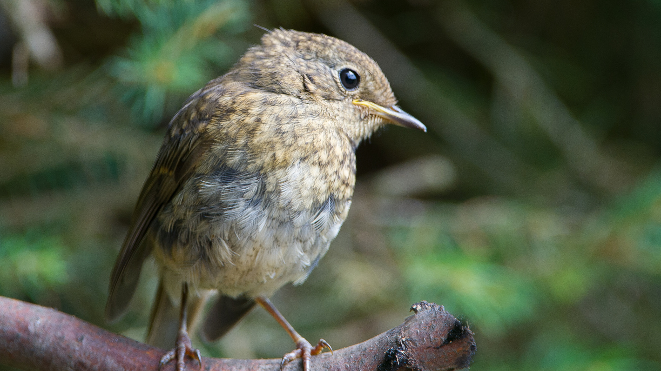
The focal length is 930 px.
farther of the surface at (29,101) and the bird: the surface at (29,101)
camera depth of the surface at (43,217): 21.7 cm
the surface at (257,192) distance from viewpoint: 16.2 cm
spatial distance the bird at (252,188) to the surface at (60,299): 7.9 cm
